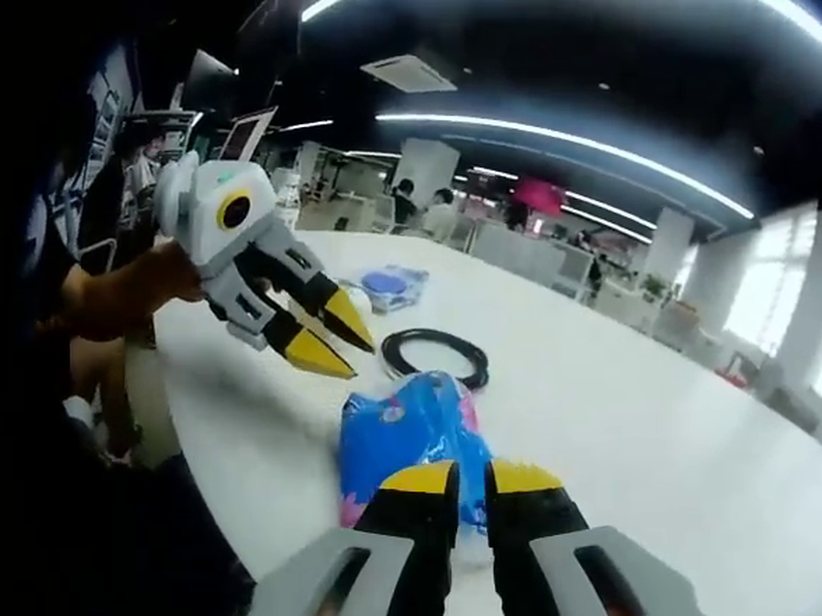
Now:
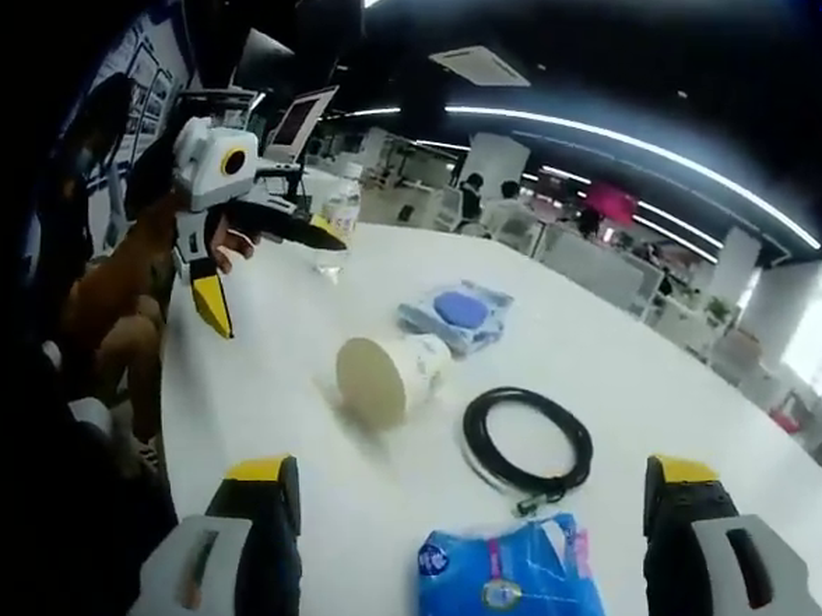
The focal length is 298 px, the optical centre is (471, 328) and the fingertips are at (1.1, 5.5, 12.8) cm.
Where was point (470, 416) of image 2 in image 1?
[387, 345]
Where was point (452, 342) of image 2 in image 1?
[374, 303]
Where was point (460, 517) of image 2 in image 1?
[373, 390]
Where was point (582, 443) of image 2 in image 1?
[479, 360]
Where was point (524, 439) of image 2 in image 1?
[432, 358]
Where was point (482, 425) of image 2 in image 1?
[397, 350]
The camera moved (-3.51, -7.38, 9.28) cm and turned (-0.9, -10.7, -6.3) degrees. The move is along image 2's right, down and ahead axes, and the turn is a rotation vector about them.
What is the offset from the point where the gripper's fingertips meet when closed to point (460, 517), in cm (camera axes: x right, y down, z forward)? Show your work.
In image 1: (373, 390)
Lens distortion: too large to triangulate
Estimated depth ~ 17.6 cm
Right of the camera ~ -0.7 cm
Down from the camera ~ 13.1 cm
From the fingertips = (right, down, depth) - fingertips = (-0.7, 13.1, 17.6) - (1.1, 5.5, 12.8) = (-1.8, 7.6, 4.8) cm
Between the fingers? no
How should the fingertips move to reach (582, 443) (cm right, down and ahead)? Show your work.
In image 1: (479, 360)
Lens distortion: too large to triangulate
Estimated depth ~ 26.5 cm
Right of the camera ~ 11.0 cm
Down from the camera ~ 11.4 cm
From the fingertips = (right, down, depth) - fingertips = (11.0, 11.4, 26.5) - (1.1, 5.5, 12.8) = (9.9, 5.9, 13.7) cm
Between the fingers? no
